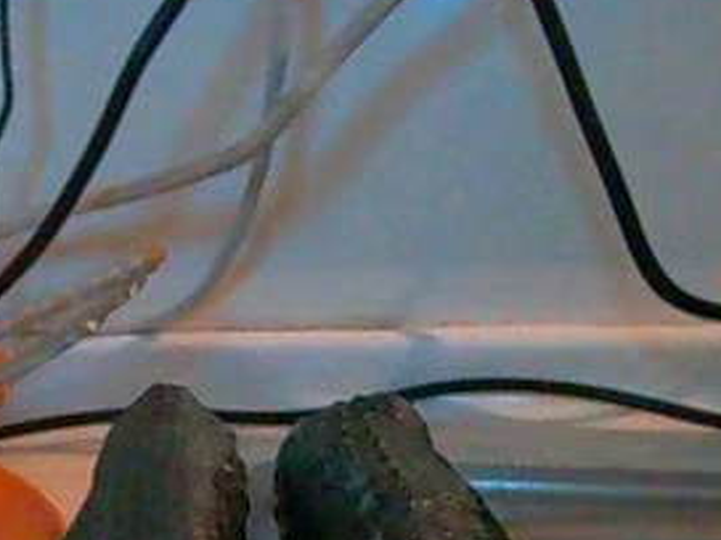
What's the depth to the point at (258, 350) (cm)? 43.6 cm.
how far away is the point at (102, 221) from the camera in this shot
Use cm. 43.9 cm.
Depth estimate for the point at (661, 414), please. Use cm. 40.7 cm.
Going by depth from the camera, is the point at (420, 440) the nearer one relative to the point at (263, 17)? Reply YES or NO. YES.
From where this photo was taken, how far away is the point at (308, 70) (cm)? 37.4 cm.
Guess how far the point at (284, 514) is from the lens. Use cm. 9.7 cm.
